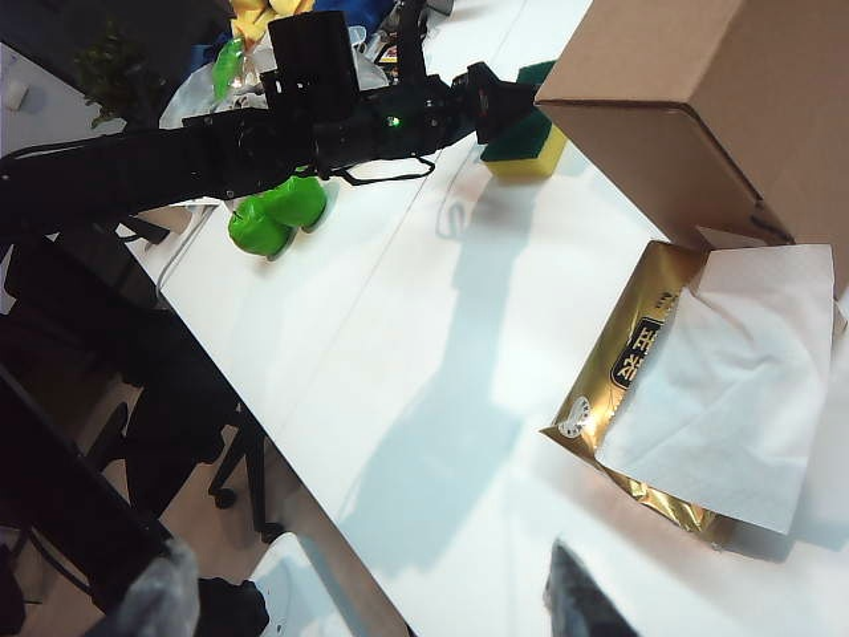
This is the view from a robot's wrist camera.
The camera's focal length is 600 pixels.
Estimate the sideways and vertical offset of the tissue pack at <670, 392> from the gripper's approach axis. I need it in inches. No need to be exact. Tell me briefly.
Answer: Go 5 inches right and 4 inches down.
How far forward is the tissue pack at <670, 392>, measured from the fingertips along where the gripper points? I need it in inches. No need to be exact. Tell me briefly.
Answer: 7 inches or so.
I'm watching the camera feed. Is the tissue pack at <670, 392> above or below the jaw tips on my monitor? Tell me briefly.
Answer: The tissue pack at <670, 392> appears above the jaw tips in the image.
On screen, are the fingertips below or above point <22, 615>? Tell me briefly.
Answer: In the picture, the fingertips are above point <22, 615>.
